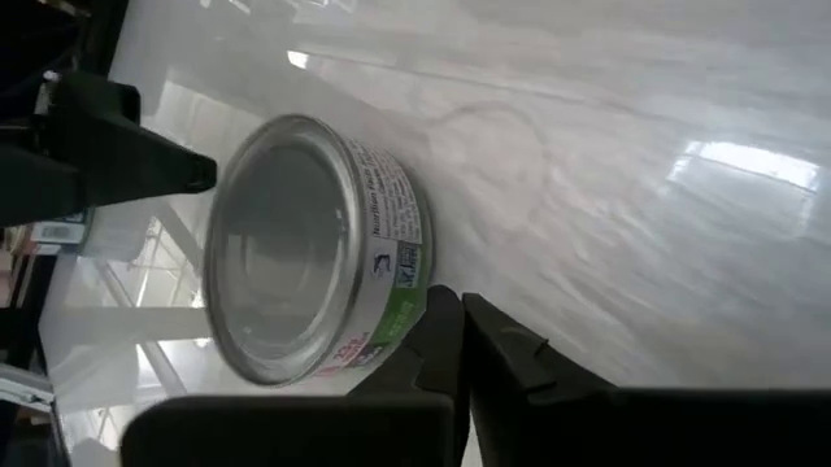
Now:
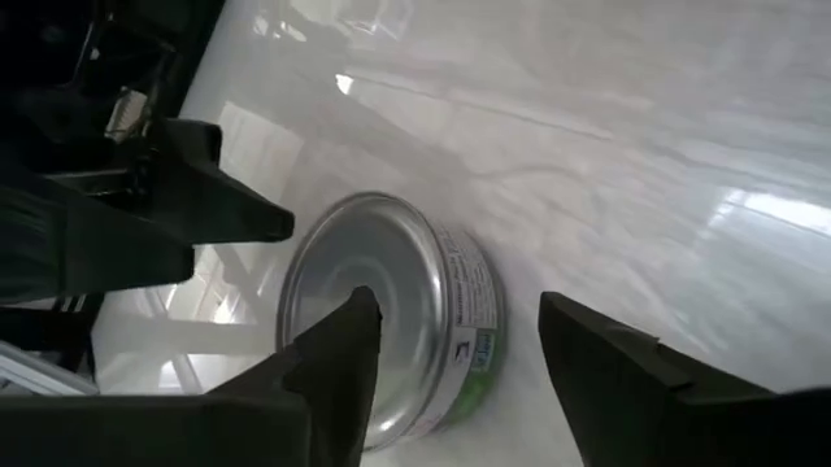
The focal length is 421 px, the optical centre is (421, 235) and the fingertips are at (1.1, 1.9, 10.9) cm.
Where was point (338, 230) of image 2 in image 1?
[256, 166]
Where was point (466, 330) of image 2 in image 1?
[385, 241]
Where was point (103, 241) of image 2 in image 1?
out of view
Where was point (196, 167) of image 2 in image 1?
[105, 119]
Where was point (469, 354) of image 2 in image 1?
[391, 268]
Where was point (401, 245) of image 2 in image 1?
[321, 174]
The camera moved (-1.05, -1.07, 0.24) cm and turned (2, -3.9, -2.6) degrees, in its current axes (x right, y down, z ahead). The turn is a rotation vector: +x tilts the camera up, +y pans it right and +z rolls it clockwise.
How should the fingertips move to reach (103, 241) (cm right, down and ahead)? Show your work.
Same point in image 1: out of view, so can't triangulate
Depth ≈ 11.5 cm
Right of the camera = (x - centre x) · depth / focal length = (103 - 421) · 11.5 / 421 = -8.7 cm
Down from the camera = (y - centre y) · depth / focal length = (241 - 235) · 11.5 / 421 = 0.2 cm
Offset = (right, down, depth) - fingertips = (-8.7, 0.2, 11.5) - (1.1, 1.9, 10.9) = (-9.8, -1.7, 0.6) cm
Between the fingers? no
